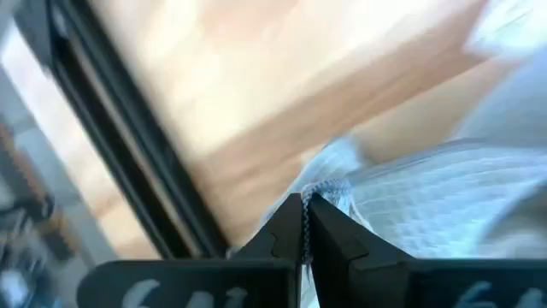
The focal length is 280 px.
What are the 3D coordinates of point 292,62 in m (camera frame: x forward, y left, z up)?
(0.192, -0.012, 0.066)

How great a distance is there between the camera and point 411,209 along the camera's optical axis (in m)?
0.18

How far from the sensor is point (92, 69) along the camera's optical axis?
25.7 cm

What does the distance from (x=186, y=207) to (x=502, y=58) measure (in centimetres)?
24.4

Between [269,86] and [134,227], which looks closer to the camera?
[269,86]

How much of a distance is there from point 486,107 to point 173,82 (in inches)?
8.96

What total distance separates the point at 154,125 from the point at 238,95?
0.09 meters

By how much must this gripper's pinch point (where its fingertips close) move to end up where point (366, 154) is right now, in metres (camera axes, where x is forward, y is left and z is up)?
(0.079, -0.051, 0.021)

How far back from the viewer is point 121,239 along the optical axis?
33.5 centimetres

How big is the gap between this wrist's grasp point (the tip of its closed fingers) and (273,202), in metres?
0.12

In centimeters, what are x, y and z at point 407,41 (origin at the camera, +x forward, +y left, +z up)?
(16.1, -7.7, 6.8)

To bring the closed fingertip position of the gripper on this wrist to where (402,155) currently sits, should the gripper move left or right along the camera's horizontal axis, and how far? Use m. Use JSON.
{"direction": "right", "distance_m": 0.072}

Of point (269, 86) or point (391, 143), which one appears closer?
point (391, 143)

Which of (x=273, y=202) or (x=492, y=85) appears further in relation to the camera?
(x=273, y=202)

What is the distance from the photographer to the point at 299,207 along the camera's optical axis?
0.09m

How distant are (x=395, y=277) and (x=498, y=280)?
12 mm

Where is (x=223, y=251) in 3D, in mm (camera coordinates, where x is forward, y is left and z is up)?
(251, 48, -85)

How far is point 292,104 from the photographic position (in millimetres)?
200

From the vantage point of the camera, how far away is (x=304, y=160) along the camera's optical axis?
0.684 ft

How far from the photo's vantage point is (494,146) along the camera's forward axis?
0.503 feet

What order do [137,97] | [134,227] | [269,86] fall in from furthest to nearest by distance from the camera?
[134,227] → [137,97] → [269,86]

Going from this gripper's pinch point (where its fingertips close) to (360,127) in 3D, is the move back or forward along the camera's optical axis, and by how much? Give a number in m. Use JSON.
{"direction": "forward", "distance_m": 0.076}

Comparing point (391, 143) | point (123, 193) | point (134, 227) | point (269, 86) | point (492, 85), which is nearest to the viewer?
point (492, 85)

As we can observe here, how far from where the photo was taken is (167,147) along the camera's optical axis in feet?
0.84

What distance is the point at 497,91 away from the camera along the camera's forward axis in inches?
5.89

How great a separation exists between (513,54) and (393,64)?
0.06 meters

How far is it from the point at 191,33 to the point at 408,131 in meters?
0.18
